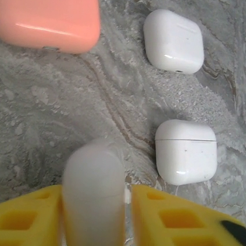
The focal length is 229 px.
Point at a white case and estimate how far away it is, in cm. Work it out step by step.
Pixel: (93, 173)
Endpoints: (62, 194), (124, 194)
Size in pixels = 124 - 62 = 62 px
Actual size ≈ 2.1 cm
Depth = focal length · actual size / size in pixels = 229 · 2.1 / 62 = 7.8 cm
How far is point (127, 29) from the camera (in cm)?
16.4
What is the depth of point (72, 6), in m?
0.109
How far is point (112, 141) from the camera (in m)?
0.142
